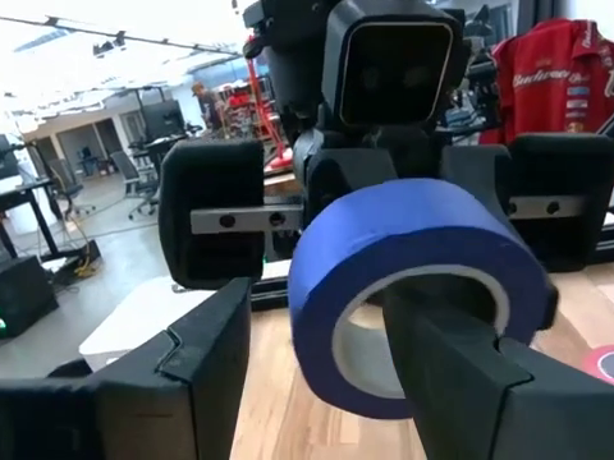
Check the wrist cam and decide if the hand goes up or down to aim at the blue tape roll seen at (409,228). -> Up
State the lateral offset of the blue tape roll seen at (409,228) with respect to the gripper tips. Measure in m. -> Right: 0.016 metres
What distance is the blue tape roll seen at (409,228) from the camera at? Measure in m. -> 0.086 metres
